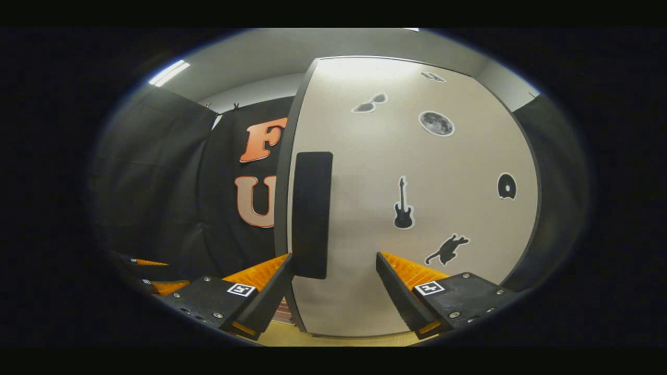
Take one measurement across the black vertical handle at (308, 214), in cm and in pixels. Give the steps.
True span ≈ 3.6 cm
Edge pixels: (291, 214), (329, 216)
Apparent span = √((329 − 291)² + (216 − 214)²) = 38 px
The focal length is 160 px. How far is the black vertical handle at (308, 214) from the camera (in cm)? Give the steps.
Distance from the camera = focal length × true span ÷ apparent span = 160 × 3.6 ÷ 38 = 15.2 cm
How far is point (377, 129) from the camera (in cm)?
18.7
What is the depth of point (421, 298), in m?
0.06
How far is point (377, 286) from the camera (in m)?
0.17
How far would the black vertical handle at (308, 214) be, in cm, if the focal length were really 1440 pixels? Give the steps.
Distance from the camera = focal length × true span ÷ apparent span = 1440 × 3.6 ÷ 38 = 136.4 cm
